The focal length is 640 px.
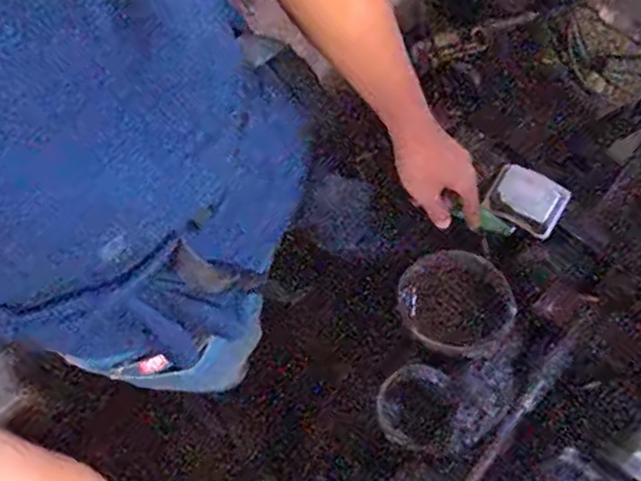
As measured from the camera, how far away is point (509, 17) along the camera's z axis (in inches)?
57.45

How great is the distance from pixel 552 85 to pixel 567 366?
0.971 m

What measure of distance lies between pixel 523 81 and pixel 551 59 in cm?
8.5

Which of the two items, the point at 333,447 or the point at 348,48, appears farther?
the point at 333,447

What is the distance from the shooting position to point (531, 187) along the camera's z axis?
0.746 meters

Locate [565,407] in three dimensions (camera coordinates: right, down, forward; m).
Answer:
(0.235, 0.160, 0.594)

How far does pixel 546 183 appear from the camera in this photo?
0.748 metres

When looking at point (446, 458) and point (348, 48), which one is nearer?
point (348, 48)

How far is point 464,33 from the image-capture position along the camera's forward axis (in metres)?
1.447

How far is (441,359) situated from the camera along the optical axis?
2.153 feet

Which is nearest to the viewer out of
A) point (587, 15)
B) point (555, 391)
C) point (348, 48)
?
point (348, 48)

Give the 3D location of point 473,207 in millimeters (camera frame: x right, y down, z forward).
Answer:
(160, -33, 656)

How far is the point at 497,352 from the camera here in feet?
2.113

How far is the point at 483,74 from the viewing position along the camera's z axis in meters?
1.451

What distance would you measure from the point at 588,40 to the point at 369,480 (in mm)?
1199

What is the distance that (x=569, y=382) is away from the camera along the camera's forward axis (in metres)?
0.609

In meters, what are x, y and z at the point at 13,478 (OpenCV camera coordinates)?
(-0.170, 0.134, 0.367)

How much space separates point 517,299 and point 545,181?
16.6 cm

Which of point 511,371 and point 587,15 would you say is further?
point 587,15

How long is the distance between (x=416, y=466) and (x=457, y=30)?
3.628ft

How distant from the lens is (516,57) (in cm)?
144.0

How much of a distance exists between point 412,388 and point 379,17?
38.1cm

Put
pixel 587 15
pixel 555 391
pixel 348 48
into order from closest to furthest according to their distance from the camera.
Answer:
pixel 348 48, pixel 555 391, pixel 587 15
